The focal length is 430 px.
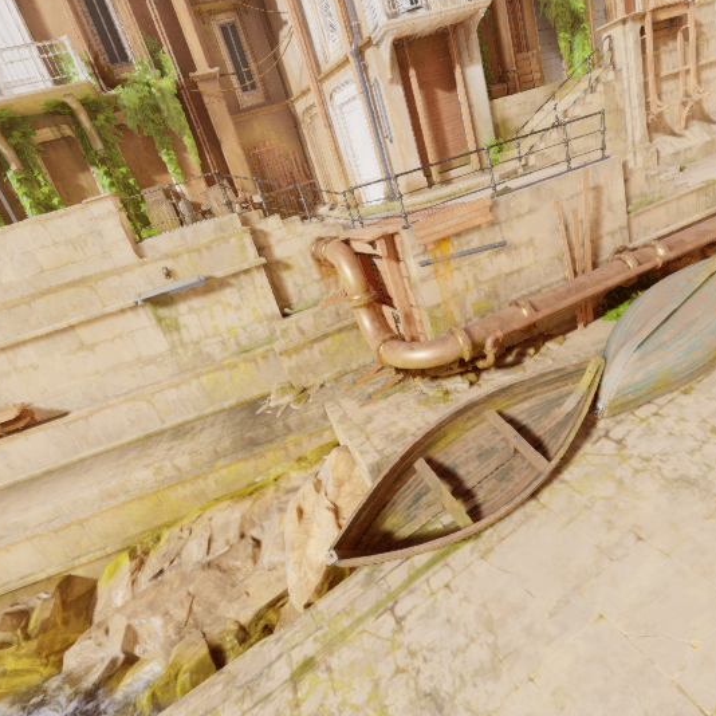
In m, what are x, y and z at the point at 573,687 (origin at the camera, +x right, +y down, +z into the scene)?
(2.33, 3.53, 4.80)

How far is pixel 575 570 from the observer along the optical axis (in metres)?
5.74

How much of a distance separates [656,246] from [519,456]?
5.80m

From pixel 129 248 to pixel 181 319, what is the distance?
1990 millimetres

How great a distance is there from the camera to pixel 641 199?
9654 mm

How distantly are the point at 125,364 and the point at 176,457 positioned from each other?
2.91 metres

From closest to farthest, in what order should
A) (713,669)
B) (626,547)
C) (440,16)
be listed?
(713,669), (626,547), (440,16)

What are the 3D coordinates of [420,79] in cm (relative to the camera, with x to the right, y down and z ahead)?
(195, -866, 1272)

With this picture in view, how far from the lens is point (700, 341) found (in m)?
7.05

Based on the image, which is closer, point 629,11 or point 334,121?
point 334,121

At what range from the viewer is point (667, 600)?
501 cm

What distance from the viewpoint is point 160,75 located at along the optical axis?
44.6ft

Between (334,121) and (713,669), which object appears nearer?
(713,669)

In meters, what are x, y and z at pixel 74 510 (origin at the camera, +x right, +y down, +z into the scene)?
(-6.16, 3.28, 9.80)

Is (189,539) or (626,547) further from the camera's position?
(189,539)

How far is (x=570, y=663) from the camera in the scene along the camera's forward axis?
196 inches

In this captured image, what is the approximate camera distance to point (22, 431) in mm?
10756

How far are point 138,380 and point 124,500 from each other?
2.88 metres

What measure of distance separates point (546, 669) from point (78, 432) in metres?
11.0

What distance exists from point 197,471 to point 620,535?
8120 millimetres

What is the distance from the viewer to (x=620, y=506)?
6144 mm

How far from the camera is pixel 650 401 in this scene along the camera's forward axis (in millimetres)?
7293

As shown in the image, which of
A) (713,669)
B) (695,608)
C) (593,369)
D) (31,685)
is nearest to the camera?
(713,669)
